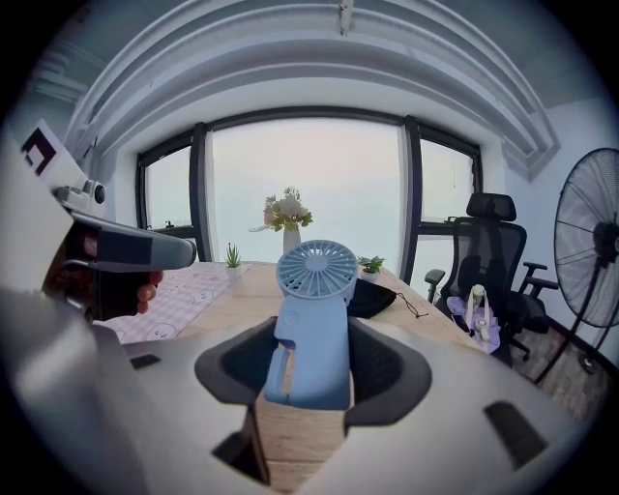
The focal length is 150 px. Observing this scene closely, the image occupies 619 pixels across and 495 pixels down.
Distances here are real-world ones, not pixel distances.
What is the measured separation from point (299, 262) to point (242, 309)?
0.341 m

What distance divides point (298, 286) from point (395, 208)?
1.253 m

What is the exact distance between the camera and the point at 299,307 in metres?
0.096

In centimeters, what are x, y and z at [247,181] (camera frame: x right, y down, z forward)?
(-51.1, -52.0, 103.3)

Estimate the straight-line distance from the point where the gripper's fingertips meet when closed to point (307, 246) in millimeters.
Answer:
59

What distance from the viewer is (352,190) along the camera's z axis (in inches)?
41.80

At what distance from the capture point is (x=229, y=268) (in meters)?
0.528

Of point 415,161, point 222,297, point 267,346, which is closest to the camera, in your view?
point 267,346

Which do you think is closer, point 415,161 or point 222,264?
point 222,264

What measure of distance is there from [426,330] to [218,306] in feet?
1.776

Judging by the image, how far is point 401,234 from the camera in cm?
111.7

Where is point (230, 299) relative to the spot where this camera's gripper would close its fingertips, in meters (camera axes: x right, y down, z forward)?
(-0.246, 0.107, 0.298)

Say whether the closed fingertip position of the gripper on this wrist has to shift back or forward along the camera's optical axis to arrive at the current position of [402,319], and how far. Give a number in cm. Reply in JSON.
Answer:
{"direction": "forward", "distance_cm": 19.9}

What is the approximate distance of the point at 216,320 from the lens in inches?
12.10

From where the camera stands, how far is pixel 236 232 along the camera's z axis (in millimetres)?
1125

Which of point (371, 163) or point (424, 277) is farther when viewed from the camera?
point (424, 277)

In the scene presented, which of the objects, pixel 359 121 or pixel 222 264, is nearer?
pixel 222 264

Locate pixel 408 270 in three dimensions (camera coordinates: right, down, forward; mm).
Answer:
(820, 194, 1109)

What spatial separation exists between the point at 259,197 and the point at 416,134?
1368 mm

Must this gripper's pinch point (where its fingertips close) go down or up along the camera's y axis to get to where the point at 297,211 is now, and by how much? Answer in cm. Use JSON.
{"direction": "up", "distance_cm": 17.3}

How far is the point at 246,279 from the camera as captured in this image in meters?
0.541

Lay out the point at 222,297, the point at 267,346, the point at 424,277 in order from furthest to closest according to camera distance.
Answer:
the point at 424,277 → the point at 222,297 → the point at 267,346

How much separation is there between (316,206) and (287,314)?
41.62 inches

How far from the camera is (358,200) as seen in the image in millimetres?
1078

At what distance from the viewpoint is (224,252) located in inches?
45.82

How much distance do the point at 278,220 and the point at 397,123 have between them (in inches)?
51.32

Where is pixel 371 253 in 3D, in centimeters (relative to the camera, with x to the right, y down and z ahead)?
(49.9, 5.3, 117.5)
